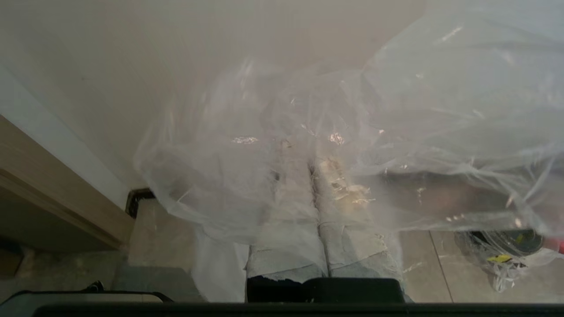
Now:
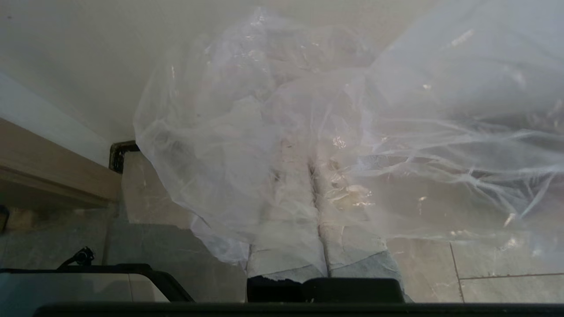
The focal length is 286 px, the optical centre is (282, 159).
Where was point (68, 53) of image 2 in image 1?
[117, 106]
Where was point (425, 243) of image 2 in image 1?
[421, 283]
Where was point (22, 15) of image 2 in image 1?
[94, 77]
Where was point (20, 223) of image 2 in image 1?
[32, 265]
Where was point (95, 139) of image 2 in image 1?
[117, 185]
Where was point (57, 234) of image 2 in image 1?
[67, 276]
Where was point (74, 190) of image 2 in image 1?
[94, 227]
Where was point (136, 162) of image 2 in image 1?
[149, 208]
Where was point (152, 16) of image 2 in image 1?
[188, 78]
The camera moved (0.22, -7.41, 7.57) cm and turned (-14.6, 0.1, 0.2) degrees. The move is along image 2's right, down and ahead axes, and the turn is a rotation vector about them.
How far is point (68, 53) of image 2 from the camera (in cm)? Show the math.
Same point in image 1: (117, 106)
Lens distortion: small
Corrected for the turn = (117, 106) rotated by (14.6, -0.1, -0.2) degrees = (102, 26)
Shift in x = 102 − 68 = 34 px
Pixels from centre = 102 − 282 = -180 px
Depth = (focal length × move right − pixels from centre × move ahead) / shift = (286 × 0.22 − (-180) × 7.57) / 34 = (62.92 − (-1362.6)) / 34 = 1425.52 / 34 = 41.9 cm
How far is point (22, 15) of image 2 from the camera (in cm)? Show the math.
Same point in image 1: (94, 77)
Lens distortion: small
Corrected for the turn = (94, 77) rotated by (14.6, -0.1, -0.2) degrees = (71, -10)
Shift in x = 71 − 22 = 49 px
Pixels from centre = 71 − 282 = -211 px
Depth = (focal length × move right − pixels from centre × move ahead) / shift = (286 × 0.22 − (-211) × 7.57) / 49 = (62.92 − (-1597.27)) / 49 = 1660.19 / 49 = 33.9 cm
